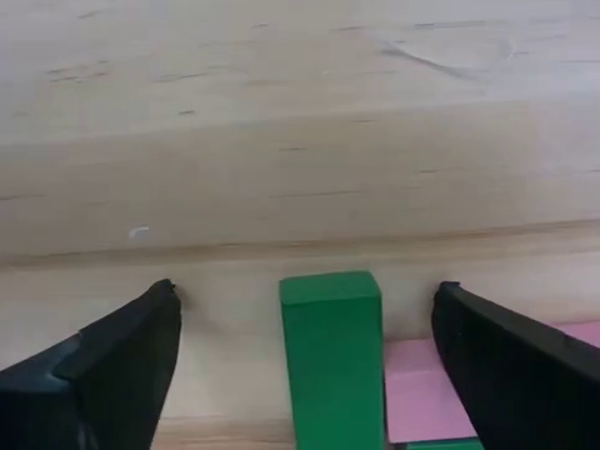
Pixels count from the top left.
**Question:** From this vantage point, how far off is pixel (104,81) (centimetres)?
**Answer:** About 9 centimetres from the camera.

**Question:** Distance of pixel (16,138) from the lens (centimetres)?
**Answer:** Around 9 centimetres.

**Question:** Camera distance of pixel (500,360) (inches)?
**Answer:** About 3 inches.

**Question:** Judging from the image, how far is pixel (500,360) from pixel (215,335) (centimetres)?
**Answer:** 7 centimetres

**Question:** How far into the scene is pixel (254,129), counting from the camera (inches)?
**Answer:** About 4 inches.

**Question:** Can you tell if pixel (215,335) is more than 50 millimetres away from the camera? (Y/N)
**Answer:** Y.

